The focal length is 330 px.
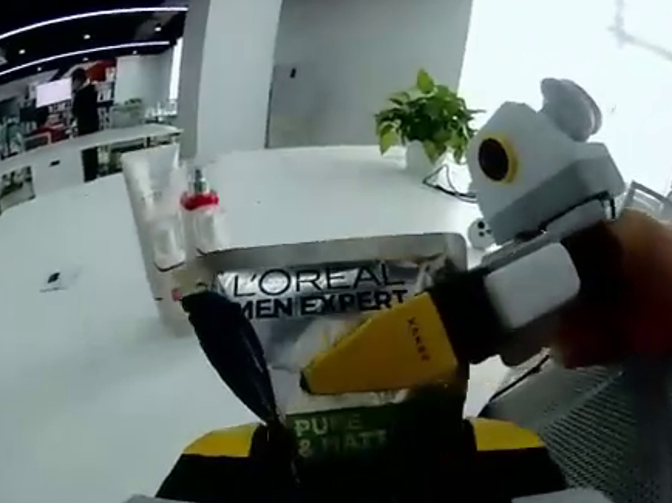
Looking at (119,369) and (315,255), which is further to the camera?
(119,369)

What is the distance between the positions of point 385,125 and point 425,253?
3.626 ft

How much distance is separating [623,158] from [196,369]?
253.3 centimetres

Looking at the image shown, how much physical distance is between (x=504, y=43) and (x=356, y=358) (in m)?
2.70

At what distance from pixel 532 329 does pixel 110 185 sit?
1.03 m

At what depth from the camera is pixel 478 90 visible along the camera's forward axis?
6.997 feet

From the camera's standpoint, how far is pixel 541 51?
5.555 feet

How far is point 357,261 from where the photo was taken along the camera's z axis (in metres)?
0.12

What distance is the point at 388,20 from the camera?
2.40 metres

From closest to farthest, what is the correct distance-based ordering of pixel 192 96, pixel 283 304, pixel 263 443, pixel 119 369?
pixel 263 443 < pixel 283 304 < pixel 119 369 < pixel 192 96

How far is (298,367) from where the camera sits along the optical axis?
104 mm

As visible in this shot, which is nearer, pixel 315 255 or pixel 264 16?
pixel 315 255

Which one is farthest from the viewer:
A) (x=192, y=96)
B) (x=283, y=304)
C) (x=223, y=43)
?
(x=192, y=96)

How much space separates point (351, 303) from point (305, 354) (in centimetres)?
2.4

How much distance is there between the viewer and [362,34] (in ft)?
8.55

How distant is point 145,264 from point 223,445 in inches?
10.52

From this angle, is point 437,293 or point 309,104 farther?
point 309,104

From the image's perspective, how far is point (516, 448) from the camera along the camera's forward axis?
0.07 m

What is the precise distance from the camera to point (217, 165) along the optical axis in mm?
1004

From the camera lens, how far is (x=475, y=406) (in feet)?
0.84

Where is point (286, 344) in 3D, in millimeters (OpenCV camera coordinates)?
(-17, 32, 108)

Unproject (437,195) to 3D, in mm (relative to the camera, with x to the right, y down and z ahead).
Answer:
(296, -168, 916)

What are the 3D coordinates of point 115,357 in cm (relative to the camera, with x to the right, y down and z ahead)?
(-22.9, 10.2, 26.6)
